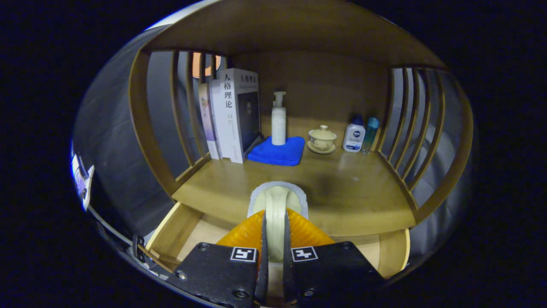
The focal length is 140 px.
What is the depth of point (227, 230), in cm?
29.4
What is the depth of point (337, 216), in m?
0.195
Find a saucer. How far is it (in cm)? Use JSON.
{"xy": [331, 149], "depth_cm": 38.8}
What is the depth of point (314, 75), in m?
0.334
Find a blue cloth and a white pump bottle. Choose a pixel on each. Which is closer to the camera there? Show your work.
Blue cloth: pixel (282, 155), depth ≈ 34.8 cm
White pump bottle: pixel (278, 110), depth ≈ 38.5 cm
Compare the depths: 34.8 < 38.5
Closer to the camera: blue cloth
